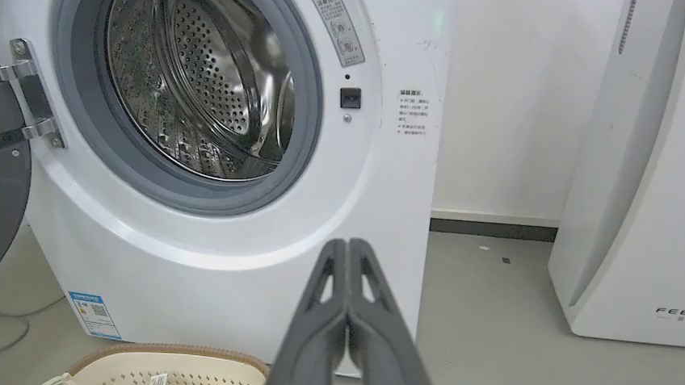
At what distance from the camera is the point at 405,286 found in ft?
1.714

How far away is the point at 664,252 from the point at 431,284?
1.409 feet

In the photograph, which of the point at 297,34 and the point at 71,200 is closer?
the point at 297,34

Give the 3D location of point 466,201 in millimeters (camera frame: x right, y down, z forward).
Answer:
(312, 23, 1003)

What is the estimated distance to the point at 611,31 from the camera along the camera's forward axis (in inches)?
30.87

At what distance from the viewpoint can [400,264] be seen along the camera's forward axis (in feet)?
1.663

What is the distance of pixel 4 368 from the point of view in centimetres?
69.8

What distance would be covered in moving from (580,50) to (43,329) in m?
1.239

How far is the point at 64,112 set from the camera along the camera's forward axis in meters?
0.524

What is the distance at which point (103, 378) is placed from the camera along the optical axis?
53.6cm

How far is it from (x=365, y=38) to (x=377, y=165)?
0.430 feet

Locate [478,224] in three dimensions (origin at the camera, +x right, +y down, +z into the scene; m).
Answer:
(0.351, 0.084, 1.022)

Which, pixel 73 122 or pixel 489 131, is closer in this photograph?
pixel 73 122

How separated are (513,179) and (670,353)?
0.462 meters

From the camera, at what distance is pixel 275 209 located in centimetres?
52.8

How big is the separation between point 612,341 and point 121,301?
2.937 feet

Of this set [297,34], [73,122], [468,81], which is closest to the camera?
[297,34]

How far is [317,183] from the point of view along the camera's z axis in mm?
498

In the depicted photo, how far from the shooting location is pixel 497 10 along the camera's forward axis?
811mm

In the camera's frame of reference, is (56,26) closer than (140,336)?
Yes

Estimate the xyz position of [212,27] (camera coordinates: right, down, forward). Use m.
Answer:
(-0.244, -0.307, 0.766)

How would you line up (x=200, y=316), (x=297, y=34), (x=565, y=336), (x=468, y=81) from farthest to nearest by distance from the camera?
(x=468, y=81) → (x=565, y=336) → (x=200, y=316) → (x=297, y=34)

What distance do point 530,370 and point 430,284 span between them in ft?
0.891
